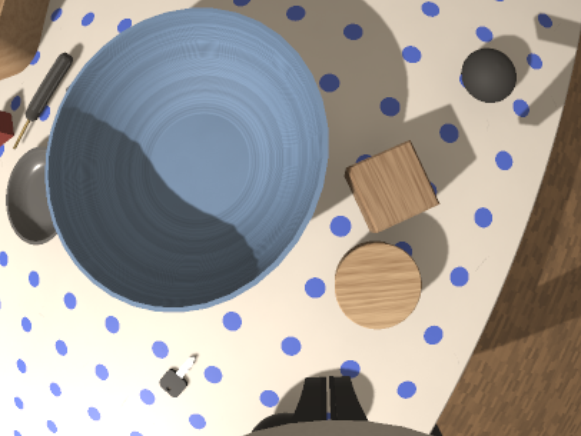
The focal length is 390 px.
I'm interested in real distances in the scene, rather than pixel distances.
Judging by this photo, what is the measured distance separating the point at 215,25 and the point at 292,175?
0.111 meters

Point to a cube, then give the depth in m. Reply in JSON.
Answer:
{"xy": [391, 186], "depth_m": 0.220}

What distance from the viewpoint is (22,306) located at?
0.967 ft

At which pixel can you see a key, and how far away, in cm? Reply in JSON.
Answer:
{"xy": [176, 379], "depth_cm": 27.3}

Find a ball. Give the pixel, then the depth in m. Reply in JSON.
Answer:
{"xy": [488, 75], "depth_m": 0.219}

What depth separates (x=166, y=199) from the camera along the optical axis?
0.901 feet

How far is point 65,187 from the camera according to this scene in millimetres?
238

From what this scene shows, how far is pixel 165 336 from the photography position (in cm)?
27.8

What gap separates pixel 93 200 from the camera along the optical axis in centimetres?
25.5

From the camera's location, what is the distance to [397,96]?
0.262 meters

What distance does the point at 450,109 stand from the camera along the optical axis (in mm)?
257

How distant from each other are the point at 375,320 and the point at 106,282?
0.172 m

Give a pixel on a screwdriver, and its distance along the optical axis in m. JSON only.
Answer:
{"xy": [46, 90], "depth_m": 0.282}

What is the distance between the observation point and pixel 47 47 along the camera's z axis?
29.7 cm

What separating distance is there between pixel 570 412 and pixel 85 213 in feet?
4.532

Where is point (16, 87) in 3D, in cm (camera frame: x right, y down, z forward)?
(-26.6, -13.2, 30.0)

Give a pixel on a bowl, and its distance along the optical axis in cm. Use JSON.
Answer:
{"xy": [186, 159], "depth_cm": 27.3}

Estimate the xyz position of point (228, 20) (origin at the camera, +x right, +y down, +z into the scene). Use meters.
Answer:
(-0.040, -0.122, 0.219)

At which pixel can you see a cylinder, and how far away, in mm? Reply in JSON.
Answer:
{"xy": [377, 285], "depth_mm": 234}
